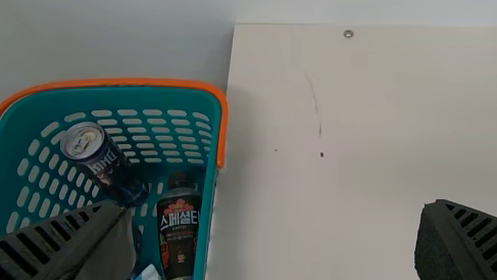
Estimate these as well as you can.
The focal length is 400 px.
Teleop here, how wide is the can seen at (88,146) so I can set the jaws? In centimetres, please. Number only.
4.7

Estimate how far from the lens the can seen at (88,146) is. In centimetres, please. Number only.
48.7

